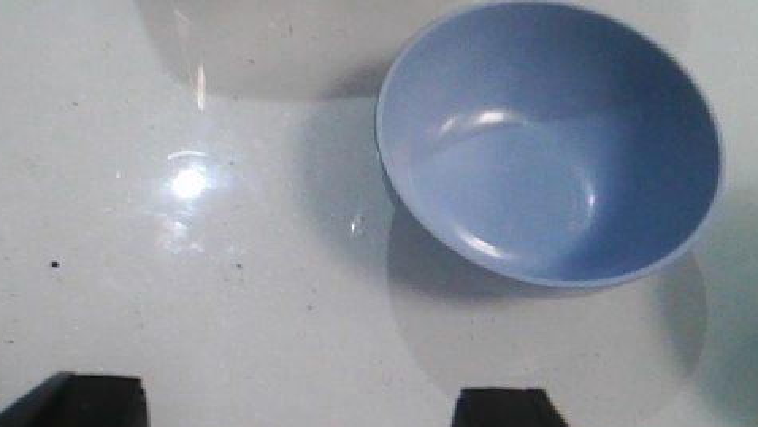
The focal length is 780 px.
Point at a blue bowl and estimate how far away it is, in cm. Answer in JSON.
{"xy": [547, 140], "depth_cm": 35.9}
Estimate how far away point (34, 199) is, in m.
0.347
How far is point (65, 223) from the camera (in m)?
0.342
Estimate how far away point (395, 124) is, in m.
0.332
